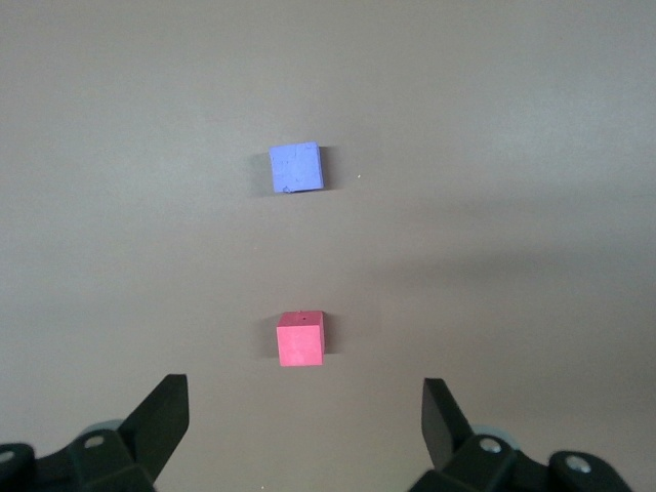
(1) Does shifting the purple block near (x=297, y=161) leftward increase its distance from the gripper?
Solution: Yes
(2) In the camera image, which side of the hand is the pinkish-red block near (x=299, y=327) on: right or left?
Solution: left
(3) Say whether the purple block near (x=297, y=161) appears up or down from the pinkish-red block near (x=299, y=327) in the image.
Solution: up
